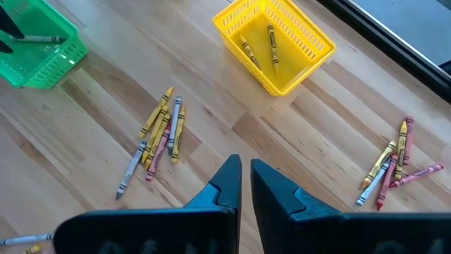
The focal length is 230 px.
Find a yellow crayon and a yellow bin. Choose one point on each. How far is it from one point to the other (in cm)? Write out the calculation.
Yellow crayon: at (371, 175), depth ≈ 35.0 cm
Yellow bin: at (306, 46), depth ≈ 36.6 cm
Gap in the image plane ≈ 22.5 cm
Depth gap = 36.6 - 35.0 = 1.6 cm
Straight-line distance = √(gap in the image plane² + depth gap²) = √(22.5² + 1.6²) = 22.6 cm
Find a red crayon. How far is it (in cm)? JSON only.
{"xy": [409, 120], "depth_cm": 36.7}
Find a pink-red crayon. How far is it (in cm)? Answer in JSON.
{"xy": [434, 168], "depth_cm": 35.5}
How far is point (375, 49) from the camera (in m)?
0.390
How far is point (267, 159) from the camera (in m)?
0.353
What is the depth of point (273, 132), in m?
0.360
